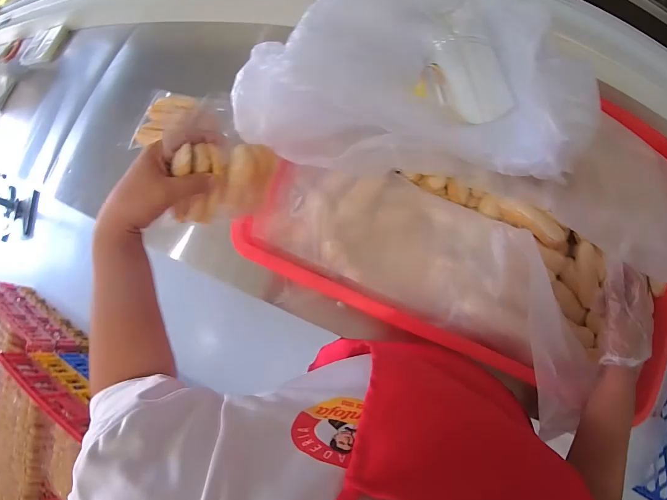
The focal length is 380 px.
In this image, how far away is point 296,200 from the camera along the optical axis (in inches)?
18.48

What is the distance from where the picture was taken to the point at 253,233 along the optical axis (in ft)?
1.56

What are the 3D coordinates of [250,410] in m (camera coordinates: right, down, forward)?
(-0.049, 0.098, 0.212)

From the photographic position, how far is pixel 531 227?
0.42 m

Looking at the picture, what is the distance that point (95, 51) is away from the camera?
1168mm

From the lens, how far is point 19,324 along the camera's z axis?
3.550 ft

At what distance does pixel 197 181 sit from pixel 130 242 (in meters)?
0.09

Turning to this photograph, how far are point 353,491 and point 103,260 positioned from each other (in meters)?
0.29

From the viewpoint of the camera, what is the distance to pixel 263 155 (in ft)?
1.09

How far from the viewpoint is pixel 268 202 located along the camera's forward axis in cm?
47.2

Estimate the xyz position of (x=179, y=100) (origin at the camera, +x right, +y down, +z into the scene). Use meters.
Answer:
(-0.242, -0.248, 0.545)

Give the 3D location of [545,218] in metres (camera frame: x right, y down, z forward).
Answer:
(0.266, -0.044, 0.419)

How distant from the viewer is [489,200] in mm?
460

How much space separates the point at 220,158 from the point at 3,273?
2.29m

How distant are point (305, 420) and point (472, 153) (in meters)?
0.38

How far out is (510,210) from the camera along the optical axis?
0.44 meters
